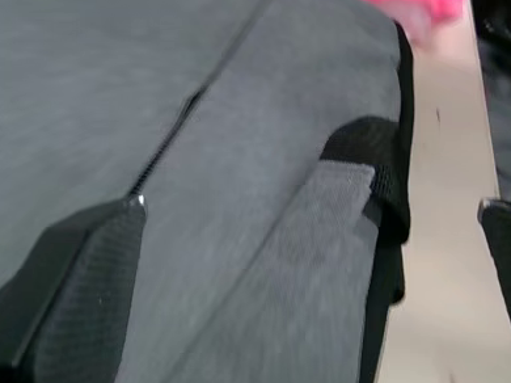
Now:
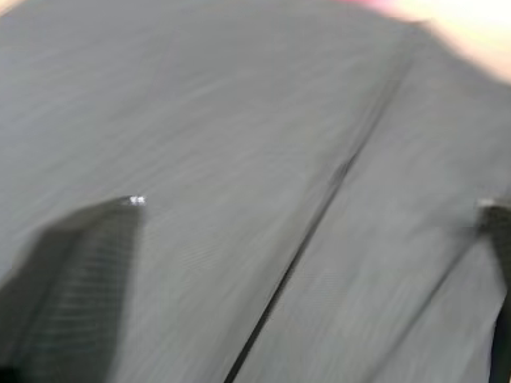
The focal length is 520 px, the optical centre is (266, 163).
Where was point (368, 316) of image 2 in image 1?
[224, 280]
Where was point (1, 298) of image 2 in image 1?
on the gripper
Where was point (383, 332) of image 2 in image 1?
[241, 296]
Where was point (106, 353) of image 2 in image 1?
on the gripper
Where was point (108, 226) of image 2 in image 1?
on the gripper
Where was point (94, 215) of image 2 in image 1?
on the gripper
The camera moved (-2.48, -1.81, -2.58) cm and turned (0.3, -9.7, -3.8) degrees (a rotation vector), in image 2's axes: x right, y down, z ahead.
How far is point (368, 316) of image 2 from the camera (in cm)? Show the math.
In image 1: (224, 280)
Lens distortion: small
Without the rotation = (224, 280) rotated by (-0.3, 9.7, 3.8) degrees = (304, 283)
Shift in x = 304 − 368 = -64 px
Pixels from centre = 304 − 266 = 38 px
Depth = (focal length × move right − pixels from centre × move ahead) / shift = (520 × (-2.48) − 38 × (-2.58)) / (-64) = (-1289.6 − (-98.04)) / (-64) = -1191.56 / (-64) = 18.6 cm
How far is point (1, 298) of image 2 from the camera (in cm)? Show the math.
In image 1: it moves with the camera, so can't triangulate
Depth ≈ 6.6 cm
